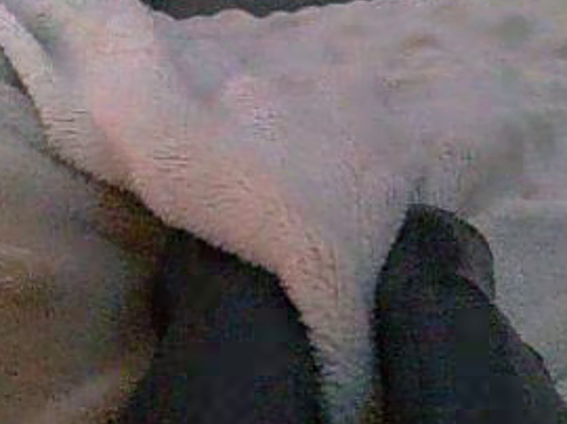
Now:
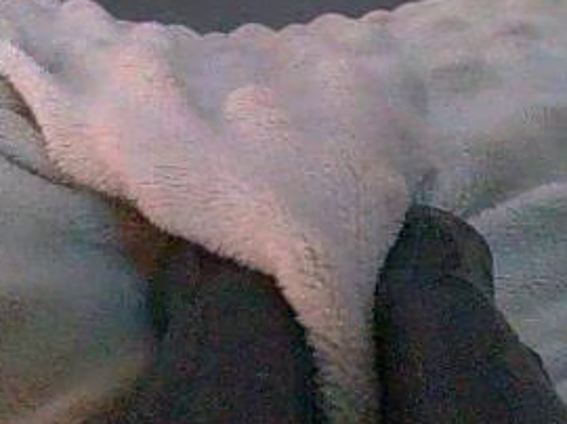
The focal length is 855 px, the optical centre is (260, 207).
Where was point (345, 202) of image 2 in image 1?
moved
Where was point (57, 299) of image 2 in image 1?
moved
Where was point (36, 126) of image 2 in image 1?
moved
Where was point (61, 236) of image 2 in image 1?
moved
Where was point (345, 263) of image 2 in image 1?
moved
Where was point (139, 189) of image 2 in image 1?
moved
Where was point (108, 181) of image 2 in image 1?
moved
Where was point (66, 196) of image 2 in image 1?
moved
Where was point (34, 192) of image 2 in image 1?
moved
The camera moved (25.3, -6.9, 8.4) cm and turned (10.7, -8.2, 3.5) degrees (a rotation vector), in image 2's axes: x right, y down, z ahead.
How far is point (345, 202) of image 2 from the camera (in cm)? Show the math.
Match in image 1: it moved, so can't triangulate
Depth by eye ~ 8.1 cm
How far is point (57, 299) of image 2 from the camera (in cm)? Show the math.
Match in image 1: it moved, so can't triangulate
Depth by eye ~ 8.7 cm
